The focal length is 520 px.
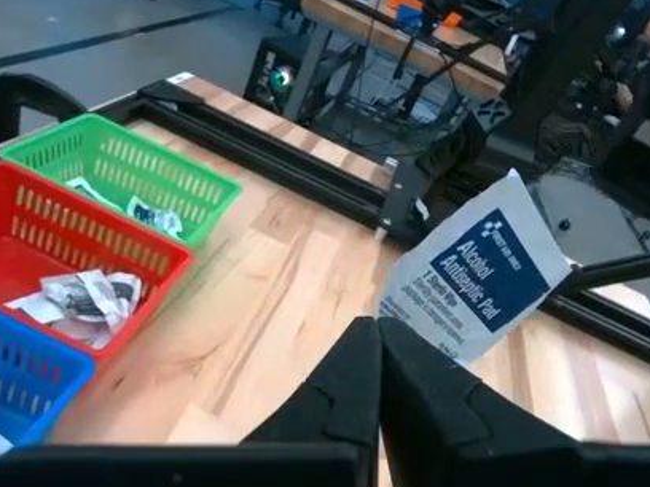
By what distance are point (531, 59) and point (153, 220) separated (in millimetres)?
381

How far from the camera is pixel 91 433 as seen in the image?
0.956 feet

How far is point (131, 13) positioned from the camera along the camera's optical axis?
11.360 ft

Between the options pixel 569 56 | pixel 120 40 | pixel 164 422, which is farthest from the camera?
pixel 120 40

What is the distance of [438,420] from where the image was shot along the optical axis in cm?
6.4

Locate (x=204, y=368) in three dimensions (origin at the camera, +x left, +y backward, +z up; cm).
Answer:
(8.4, -35.8, -8.7)

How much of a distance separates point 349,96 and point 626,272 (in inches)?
101.00

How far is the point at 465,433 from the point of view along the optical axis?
0.197ft

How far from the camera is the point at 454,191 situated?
57.3cm

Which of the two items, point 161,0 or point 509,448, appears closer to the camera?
point 509,448

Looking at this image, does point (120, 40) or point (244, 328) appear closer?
point (244, 328)

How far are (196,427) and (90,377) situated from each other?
0.293 ft

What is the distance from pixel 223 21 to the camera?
13.226 feet

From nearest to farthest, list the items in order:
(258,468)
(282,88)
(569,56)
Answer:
1. (258,468)
2. (569,56)
3. (282,88)

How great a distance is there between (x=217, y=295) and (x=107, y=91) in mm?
2357

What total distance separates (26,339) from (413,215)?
435mm

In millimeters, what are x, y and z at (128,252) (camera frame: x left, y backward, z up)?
(140, -368, -6)

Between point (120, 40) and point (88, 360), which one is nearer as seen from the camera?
point (88, 360)

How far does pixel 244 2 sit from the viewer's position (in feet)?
14.644

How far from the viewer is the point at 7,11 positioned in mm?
2781

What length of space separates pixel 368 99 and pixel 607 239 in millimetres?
1721

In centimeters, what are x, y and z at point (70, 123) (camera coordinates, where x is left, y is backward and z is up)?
(21.3, -43.5, 10.1)

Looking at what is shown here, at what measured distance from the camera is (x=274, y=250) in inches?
19.70
